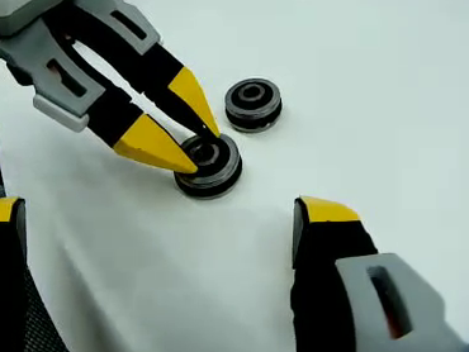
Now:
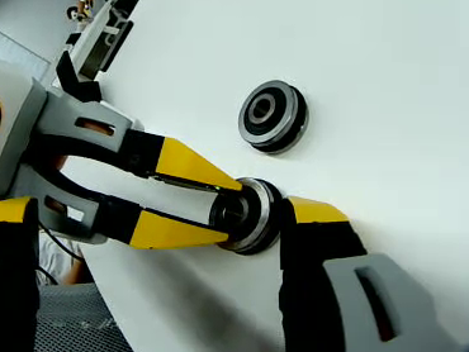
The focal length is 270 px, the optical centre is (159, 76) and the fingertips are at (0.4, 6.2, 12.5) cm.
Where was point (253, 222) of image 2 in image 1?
[217, 167]
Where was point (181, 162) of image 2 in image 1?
[188, 92]
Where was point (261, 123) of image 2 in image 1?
[245, 101]
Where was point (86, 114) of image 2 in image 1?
[124, 12]
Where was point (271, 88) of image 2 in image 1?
[266, 84]
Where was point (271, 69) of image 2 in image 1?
[267, 71]
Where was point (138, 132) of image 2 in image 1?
[163, 50]
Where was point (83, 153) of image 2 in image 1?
[94, 44]
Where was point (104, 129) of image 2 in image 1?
[135, 32]
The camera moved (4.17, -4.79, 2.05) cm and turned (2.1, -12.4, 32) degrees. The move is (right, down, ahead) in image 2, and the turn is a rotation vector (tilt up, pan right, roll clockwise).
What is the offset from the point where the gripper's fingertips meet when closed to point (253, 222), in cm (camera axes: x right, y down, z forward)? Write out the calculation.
Match in image 1: (217, 167)
Lens distortion: too large to triangulate
Depth by eye ≈ 11.1 cm
Right of the camera ≈ 4.6 cm
Down from the camera ≈ 7.0 cm
From the fingertips = (right, down, depth) − fingertips = (4.6, 7.0, 11.1) − (0.4, 6.2, 12.5) = (4.2, 0.8, -1.4) cm
Is that point where the fingertips would close? maybe
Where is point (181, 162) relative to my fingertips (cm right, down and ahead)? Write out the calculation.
Match in image 1: (188, 92)
Lens distortion: small
Corrected for the turn = (188, 92) rotated by (-2.1, 12.4, -32) degrees = (254, 67)
Disparity in y = 67 − 162 = -95 px
Pixels from centre = 67 − 76 = -9 px
Depth = (focal length × move down − pixels from centre × move ahead) / disparity = (270 × (-4.79) − (-9) × 2.05) / (-95) = (-1293.3 − (-18.45)) / (-95) = -1274.85 / (-95) = 13.4 cm
Right of the camera ≈ 1.2 cm
Down from the camera ≈ 4.4 cm
From the fingertips = (right, down, depth) − fingertips = (1.2, 4.4, 13.4) − (0.4, 6.2, 12.5) = (0.8, -1.8, 0.9) cm
Is that point where the fingertips would close? maybe
